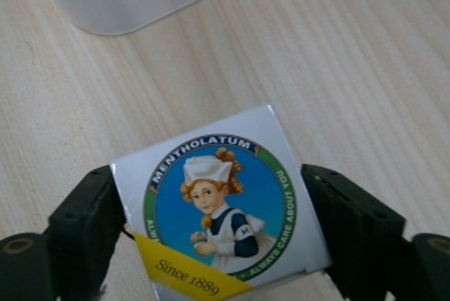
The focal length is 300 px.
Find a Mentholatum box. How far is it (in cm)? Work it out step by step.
Position in the image: (220, 215)
Edges: (190, 133), (250, 294)
Apparent span = √((250 − 190)² + (294 − 133)²) = 172 px
Real span ≈ 4.7 cm
Distance from the camera = focal length × real span / apparent span = 300 × 4.7 / 172 = 8.2 cm
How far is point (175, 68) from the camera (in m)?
0.142
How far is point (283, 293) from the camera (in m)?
0.136
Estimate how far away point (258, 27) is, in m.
0.143
